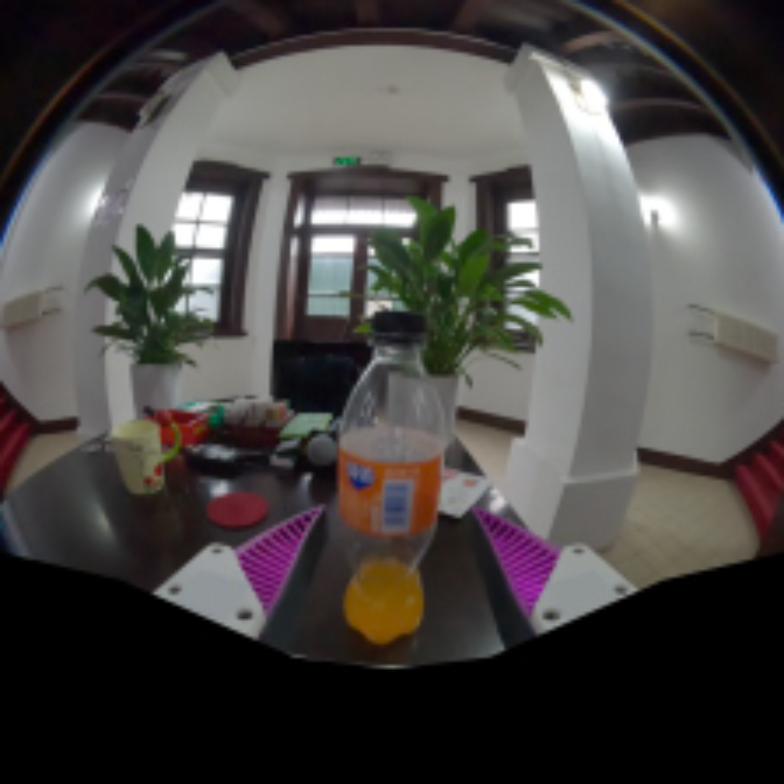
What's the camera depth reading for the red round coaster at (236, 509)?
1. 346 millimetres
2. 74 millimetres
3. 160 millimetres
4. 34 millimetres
1.
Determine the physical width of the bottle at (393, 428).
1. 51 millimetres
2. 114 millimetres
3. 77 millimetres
1.
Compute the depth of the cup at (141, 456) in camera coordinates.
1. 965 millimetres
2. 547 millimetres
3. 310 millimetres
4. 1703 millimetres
3.
